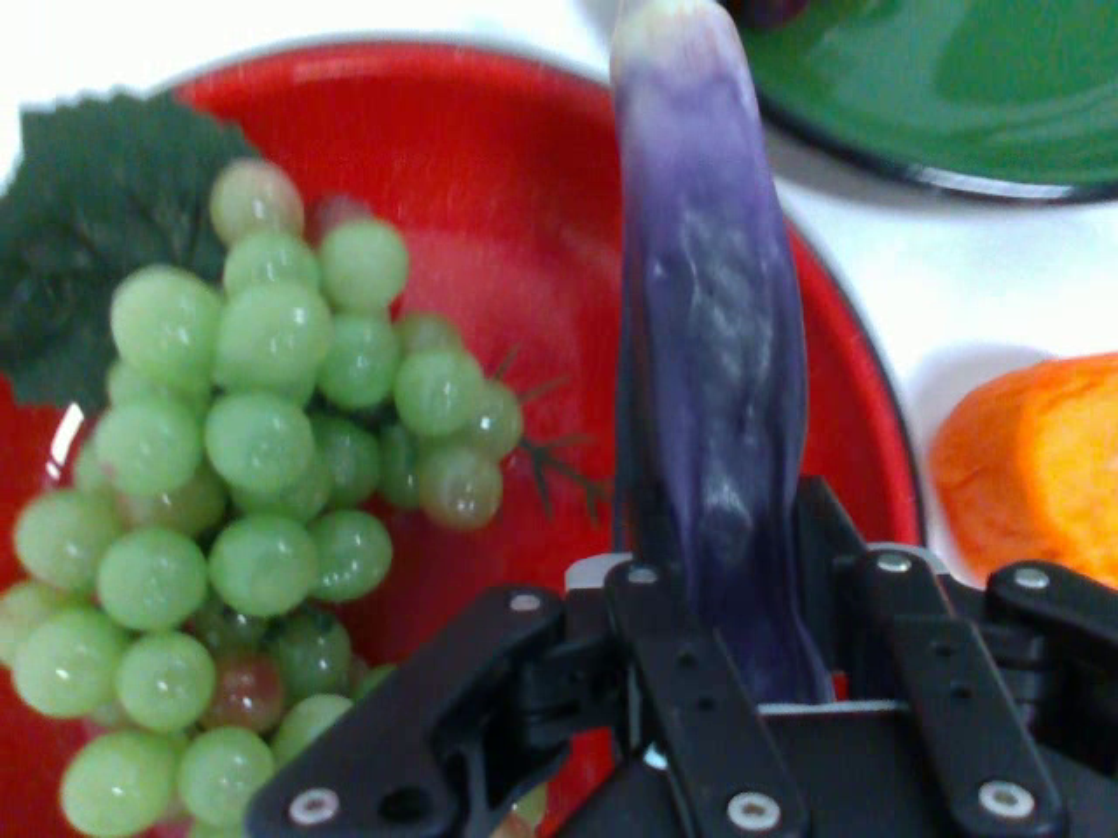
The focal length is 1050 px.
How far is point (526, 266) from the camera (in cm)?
27.3
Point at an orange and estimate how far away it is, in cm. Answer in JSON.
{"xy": [1031, 465], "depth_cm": 22.7}
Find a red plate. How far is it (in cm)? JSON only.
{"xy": [505, 194], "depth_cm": 26.9}
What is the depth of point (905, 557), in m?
0.151
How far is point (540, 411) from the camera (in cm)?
27.2
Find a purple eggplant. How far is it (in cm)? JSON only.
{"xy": [710, 348], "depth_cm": 18.3}
